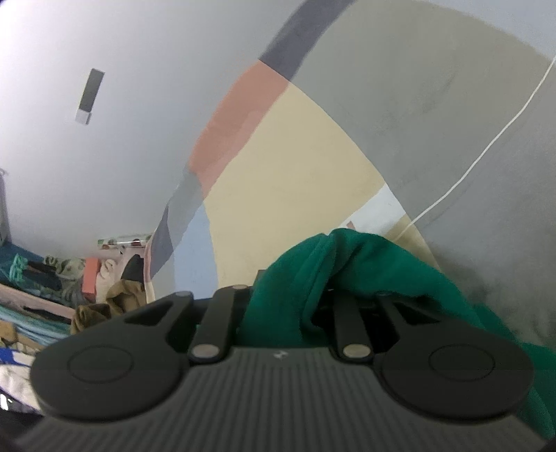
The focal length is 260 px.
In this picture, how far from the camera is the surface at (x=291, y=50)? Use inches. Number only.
12.5

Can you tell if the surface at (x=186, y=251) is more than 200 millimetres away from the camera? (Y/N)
Y

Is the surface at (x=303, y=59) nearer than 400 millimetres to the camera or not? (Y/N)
Y

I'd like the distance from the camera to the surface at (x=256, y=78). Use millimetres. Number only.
370

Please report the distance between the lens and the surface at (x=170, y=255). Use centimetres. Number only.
52.2

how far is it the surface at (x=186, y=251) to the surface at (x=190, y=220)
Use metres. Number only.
0.058

